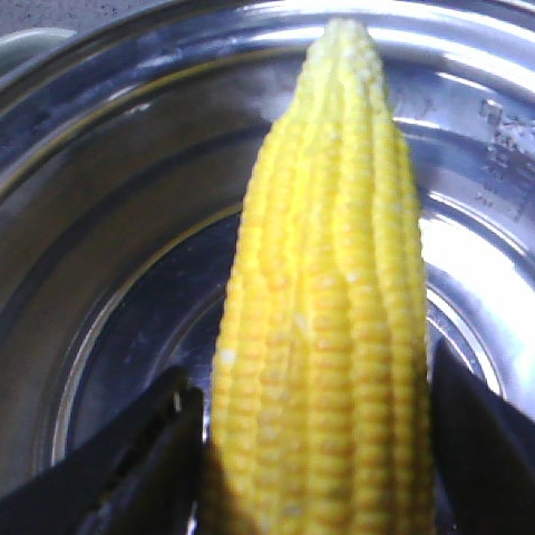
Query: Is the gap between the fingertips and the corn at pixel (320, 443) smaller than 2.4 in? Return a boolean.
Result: True
